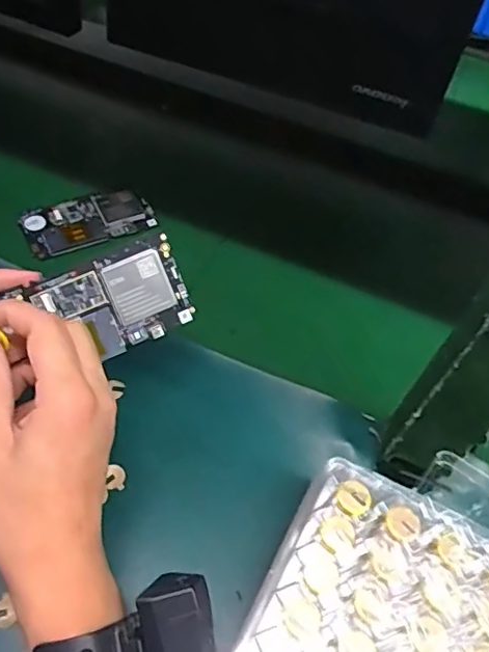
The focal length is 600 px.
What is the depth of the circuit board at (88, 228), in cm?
58.5
